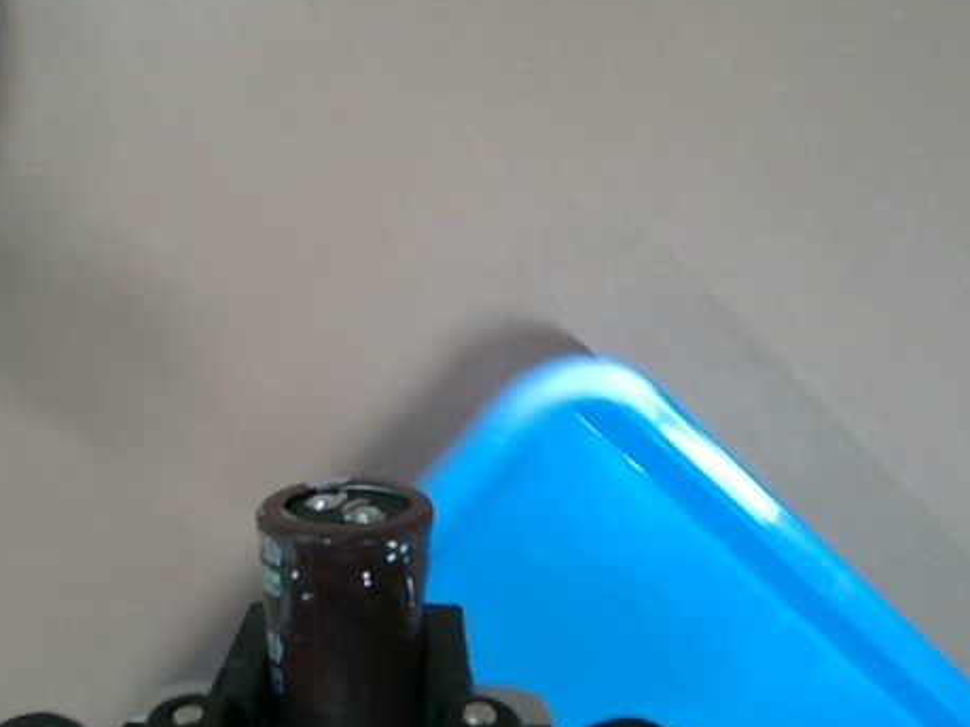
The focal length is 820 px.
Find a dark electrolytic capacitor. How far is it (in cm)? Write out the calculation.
Pixel: (344, 543)
Opposite edges: (272, 675), (422, 675)
Apparent size = 422 − 272 = 150 px
Actual size ≈ 2.4 cm
Depth = focal length × actual size / apparent size = 820 × 2.4 / 150 = 13.1 cm
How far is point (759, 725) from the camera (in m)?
0.337
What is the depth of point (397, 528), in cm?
12.8
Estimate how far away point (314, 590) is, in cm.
12.4
